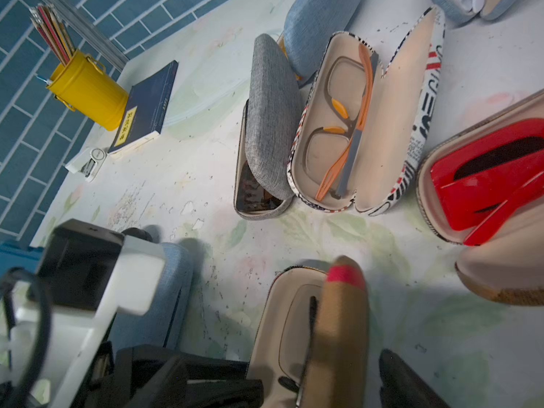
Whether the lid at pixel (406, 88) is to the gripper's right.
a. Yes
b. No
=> a
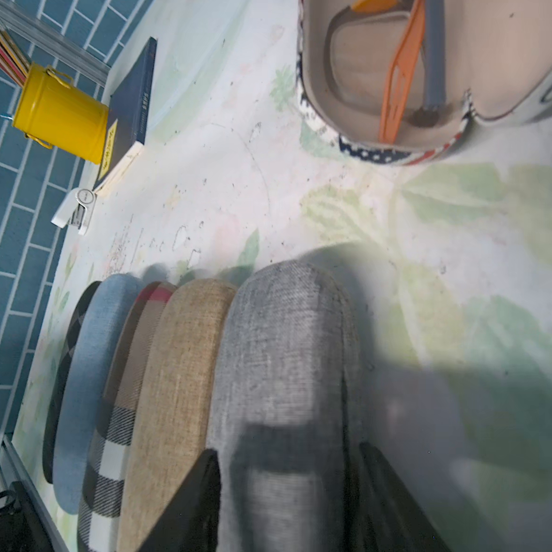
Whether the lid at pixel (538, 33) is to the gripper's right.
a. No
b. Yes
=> b
